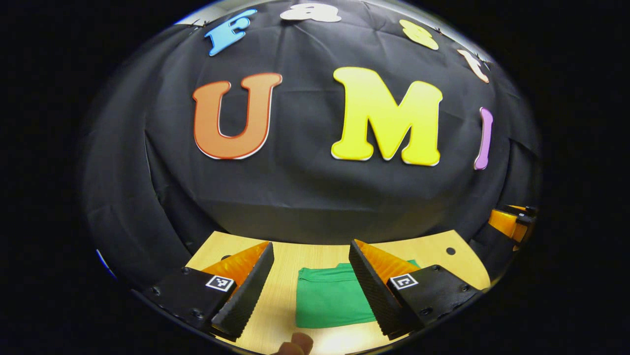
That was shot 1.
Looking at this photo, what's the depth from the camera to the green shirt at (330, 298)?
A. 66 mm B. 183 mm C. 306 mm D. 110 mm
C
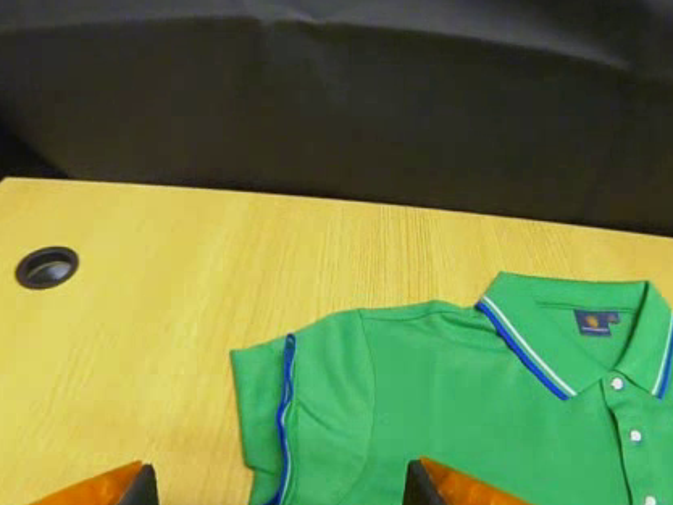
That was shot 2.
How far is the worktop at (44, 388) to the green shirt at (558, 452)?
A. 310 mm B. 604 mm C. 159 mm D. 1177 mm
A
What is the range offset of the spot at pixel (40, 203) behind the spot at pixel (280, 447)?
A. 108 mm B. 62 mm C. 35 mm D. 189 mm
D
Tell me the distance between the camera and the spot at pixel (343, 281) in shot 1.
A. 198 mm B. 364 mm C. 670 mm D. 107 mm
B
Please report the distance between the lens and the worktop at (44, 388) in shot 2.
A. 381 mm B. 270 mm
B
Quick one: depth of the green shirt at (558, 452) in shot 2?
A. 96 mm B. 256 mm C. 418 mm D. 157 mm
B
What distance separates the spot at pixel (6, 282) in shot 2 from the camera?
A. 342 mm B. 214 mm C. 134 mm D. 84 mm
A
